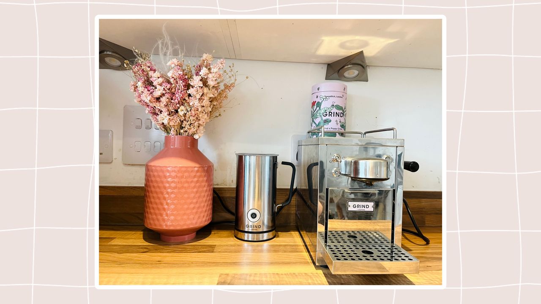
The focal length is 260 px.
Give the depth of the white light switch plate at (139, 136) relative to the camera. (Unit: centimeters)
73.9
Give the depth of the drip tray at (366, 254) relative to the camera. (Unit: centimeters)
49.1
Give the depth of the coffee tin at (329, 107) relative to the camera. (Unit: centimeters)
69.8
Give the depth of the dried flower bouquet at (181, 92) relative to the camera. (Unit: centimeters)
58.3
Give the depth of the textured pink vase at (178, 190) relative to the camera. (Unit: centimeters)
57.9
